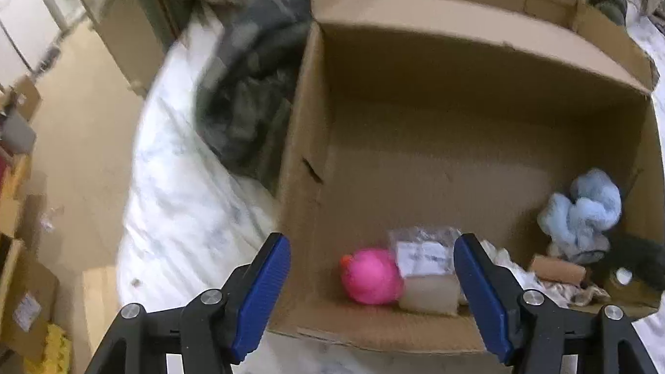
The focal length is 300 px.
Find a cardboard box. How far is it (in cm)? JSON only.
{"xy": [457, 93], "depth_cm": 23.8}
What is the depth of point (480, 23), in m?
0.21
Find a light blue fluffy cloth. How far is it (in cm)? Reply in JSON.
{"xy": [576, 227], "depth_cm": 18.9}
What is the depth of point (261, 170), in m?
0.25
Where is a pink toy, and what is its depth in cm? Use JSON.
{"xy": [371, 277], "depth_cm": 19.4}
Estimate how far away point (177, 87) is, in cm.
31.9
